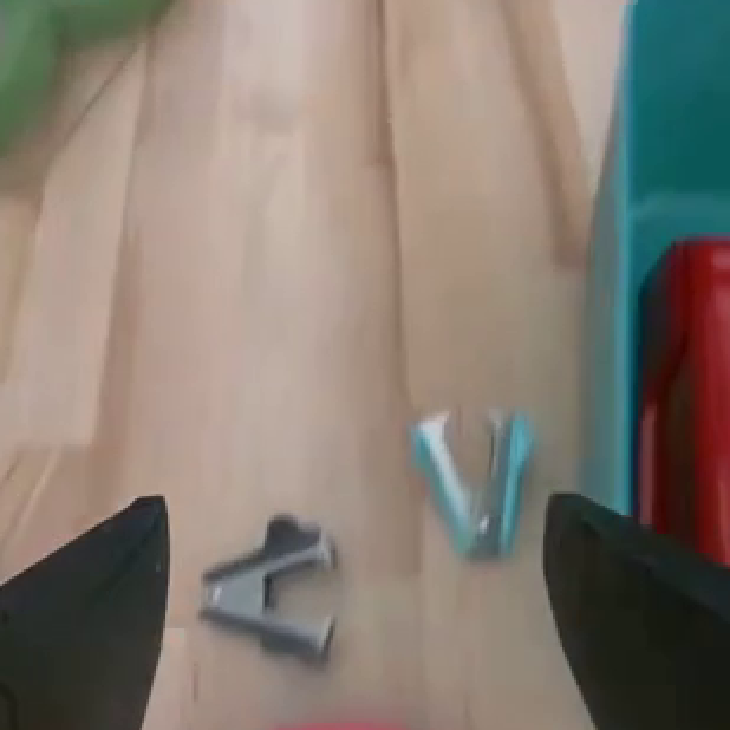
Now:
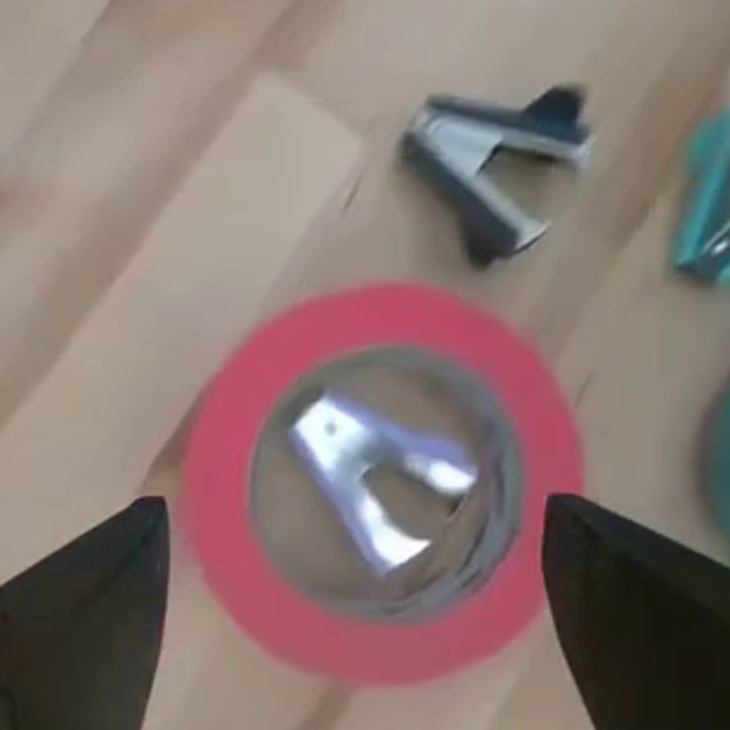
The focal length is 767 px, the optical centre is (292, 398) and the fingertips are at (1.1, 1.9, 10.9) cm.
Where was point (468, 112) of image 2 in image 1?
[231, 568]
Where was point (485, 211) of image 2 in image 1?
[283, 637]
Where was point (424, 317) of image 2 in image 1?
out of view
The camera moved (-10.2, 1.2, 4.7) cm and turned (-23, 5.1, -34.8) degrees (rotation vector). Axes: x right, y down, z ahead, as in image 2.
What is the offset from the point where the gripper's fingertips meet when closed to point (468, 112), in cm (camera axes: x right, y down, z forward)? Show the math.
Match in image 1: (231, 568)
Lens distortion: small
Without the rotation = (231, 568) rotated by (23, -5.1, 34.8) degrees = (169, 187)
Parallax in x = 169 - 468 = -299 px
Pixels from centre = 169 - 292 = -123 px
Depth = (focal length × move right - pixels from centre × move ahead) / parallax = (767 × (-10.2) - (-123) × 4.7) / (-299) = (-7823.4 - (-578.1)) / (-299) = -7245.3 / (-299) = 24.2 cm
Right of the camera = (x - centre x) × depth / focal length = (468 - 292) × 24.2 / 767 = 5.6 cm
Down from the camera = (y - centre y) × depth / focal length = (112 - 398) × 24.2 / 767 = -9.0 cm
From the fingertips = (right, down, depth) - fingertips = (5.6, -9.0, 24.2) - (1.1, 1.9, 10.9) = (4.5, -10.9, 13.3) cm
Between the fingers? no
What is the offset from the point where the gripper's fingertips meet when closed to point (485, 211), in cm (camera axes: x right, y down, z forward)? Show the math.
Match in image 1: (283, 637)
Lens distortion: small
Without the rotation = (283, 637) rotated by (23, -5.1, 34.8) degrees = (178, 274)
Parallax in x = 178 - 485 = -307 px
Pixels from centre = 178 - 292 = -114 px
Depth = (focal length × move right - pixels from centre × move ahead) / parallax = (767 × (-10.2) - (-114) × 4.7) / (-307) = (-7823.4 - (-535.8)) / (-307) = -7287.6 / (-307) = 23.7 cm
Right of the camera = (x - centre x) × depth / focal length = (485 - 292) × 23.7 / 767 = 6.0 cm
Down from the camera = (y - centre y) × depth / focal length = (211 - 398) × 23.7 / 767 = -5.8 cm
From the fingertips = (right, down, depth) - fingertips = (6.0, -5.8, 23.7) - (1.1, 1.9, 10.9) = (4.9, -7.7, 12.8) cm
Between the fingers? no
